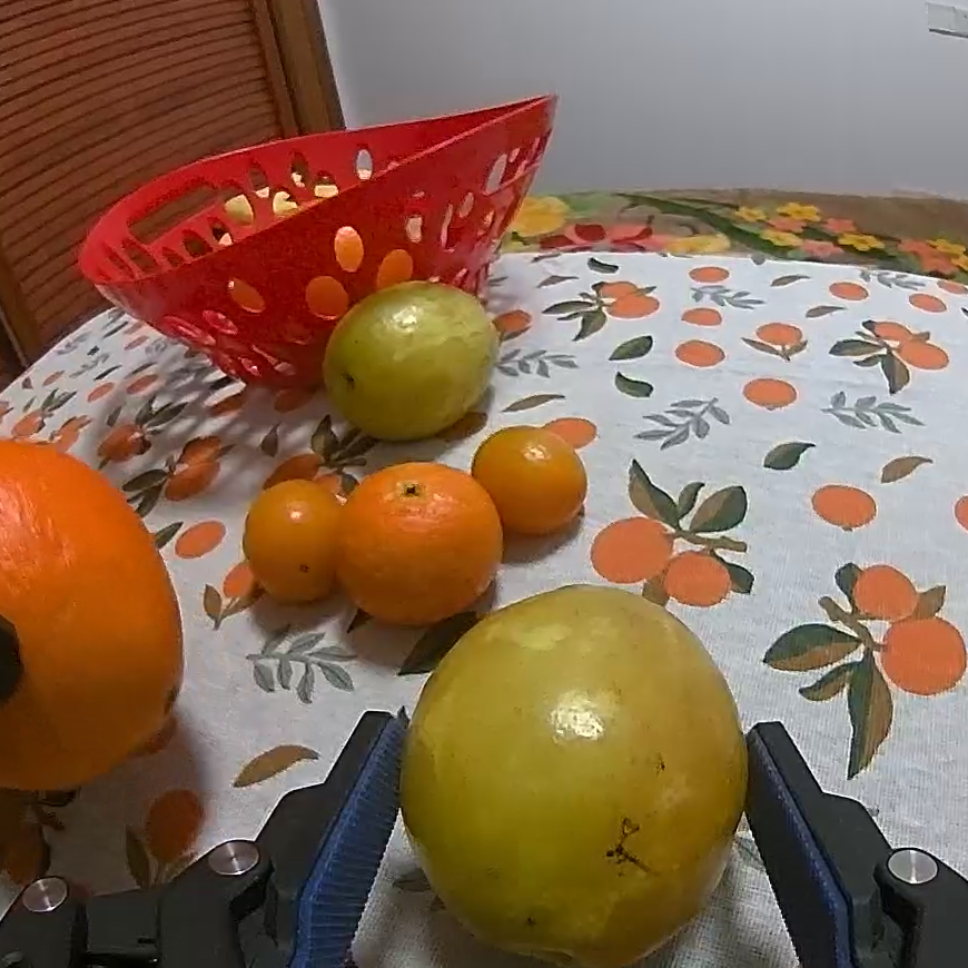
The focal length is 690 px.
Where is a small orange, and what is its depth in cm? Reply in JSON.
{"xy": [531, 471], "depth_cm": 19.5}
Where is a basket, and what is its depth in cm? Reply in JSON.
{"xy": [240, 255], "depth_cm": 19.9}
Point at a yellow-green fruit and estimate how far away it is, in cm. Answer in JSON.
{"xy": [574, 752], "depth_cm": 9.4}
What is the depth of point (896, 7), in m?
1.297
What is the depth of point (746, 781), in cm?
11.0
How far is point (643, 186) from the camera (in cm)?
195.4
